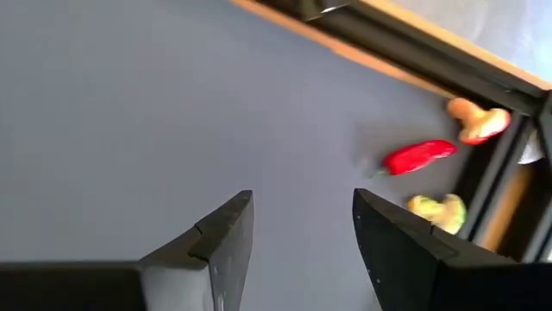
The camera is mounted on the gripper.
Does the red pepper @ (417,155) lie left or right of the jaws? right
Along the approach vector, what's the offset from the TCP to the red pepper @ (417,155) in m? ~0.077 m
